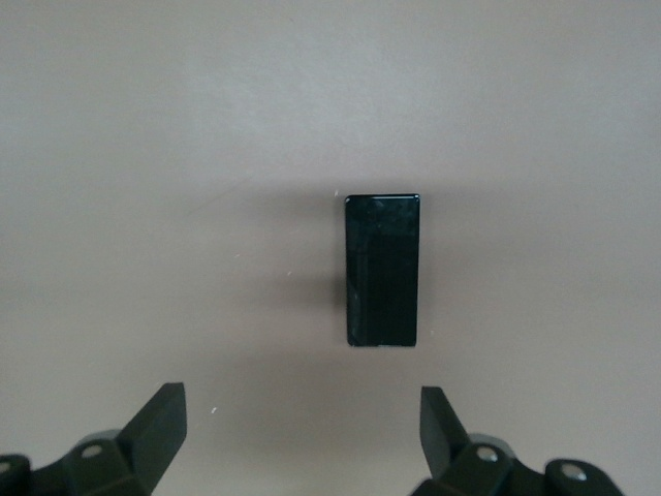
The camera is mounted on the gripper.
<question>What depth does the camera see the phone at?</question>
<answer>0.385 m.</answer>
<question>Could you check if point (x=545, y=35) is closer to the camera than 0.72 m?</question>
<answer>Yes.</answer>
